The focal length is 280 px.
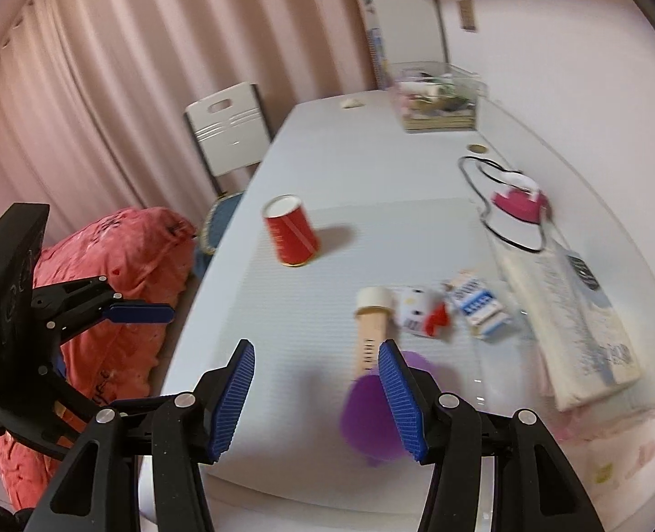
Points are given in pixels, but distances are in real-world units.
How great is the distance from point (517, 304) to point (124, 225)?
4.931 ft

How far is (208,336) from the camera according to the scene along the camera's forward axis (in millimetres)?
341

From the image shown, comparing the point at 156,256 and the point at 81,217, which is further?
the point at 81,217

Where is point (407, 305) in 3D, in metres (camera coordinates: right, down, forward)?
(0.081, 0.039, 0.275)

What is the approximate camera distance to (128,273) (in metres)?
1.001

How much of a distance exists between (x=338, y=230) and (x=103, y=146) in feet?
5.375

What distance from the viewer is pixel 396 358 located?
10.3cm

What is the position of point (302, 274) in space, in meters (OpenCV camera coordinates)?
(-0.033, 0.011, 0.379)

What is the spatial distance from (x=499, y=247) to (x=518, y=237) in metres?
0.043

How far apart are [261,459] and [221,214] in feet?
3.573

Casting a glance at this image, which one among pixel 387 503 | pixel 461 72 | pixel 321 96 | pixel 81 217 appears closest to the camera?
pixel 387 503

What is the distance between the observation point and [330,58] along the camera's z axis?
1.018 metres

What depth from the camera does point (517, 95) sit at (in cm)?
37.6

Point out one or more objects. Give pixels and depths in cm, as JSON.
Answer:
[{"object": "red paper cup", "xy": [291, 231], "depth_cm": 36.0}, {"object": "purple cup", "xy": [361, 418], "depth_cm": 19.7}, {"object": "chair", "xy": [227, 131], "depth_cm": 109.4}, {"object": "white cap", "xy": [375, 299], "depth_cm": 28.0}, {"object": "red quilt", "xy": [117, 263], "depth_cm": 97.8}]

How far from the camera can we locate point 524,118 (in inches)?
15.07

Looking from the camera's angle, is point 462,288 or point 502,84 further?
point 502,84

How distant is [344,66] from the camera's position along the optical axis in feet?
3.378

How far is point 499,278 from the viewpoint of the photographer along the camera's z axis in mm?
301
